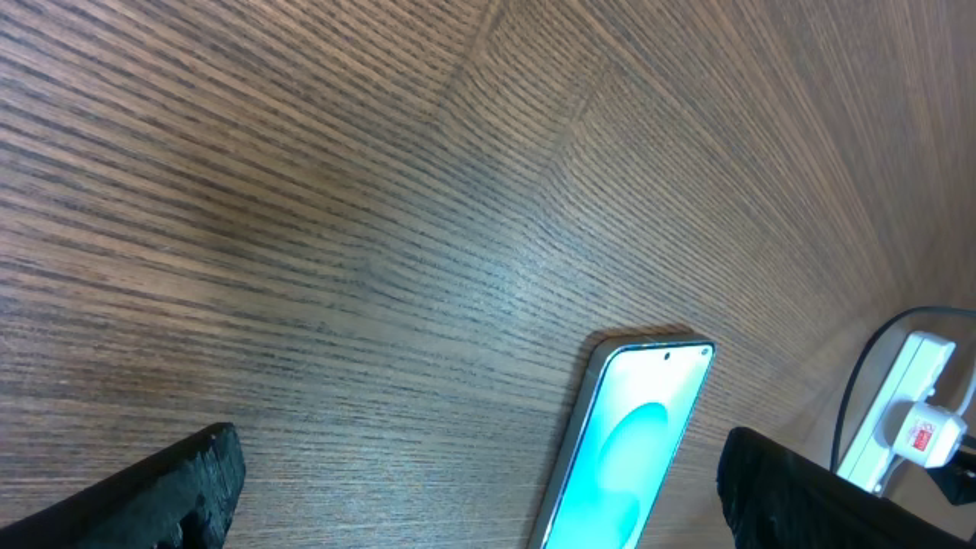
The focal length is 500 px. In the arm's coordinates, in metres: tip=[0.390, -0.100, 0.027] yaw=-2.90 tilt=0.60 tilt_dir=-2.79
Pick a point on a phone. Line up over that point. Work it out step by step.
Phone: pixel (645, 374)
Where the gripper would land: (393, 353)
Gap right in the picture: about 0.094 m
Gap up in the picture: about -0.037 m
Picture right, in the arm's axes = (cos(yaw), sin(yaw)) = (cos(-2.90), sin(-2.90)) = (-0.971, -0.239)
Picture up, in the arm's axes = (-sin(yaw), cos(yaw)) = (0.239, -0.971)
Move = gap right * picture right + gap up * picture up = 0.094 * (-0.971, -0.239) + (-0.037) * (0.239, -0.971) = (-0.100, 0.013) m
Target = tip + move = (0.390, -0.100) + (-0.100, 0.013) = (0.290, -0.087) m
Distance to move = sqrt((-0.100)^2 + 0.013^2) = 0.101 m
Lined up before moving (within 0.02 m)? 0.101 >= 0.02, so no
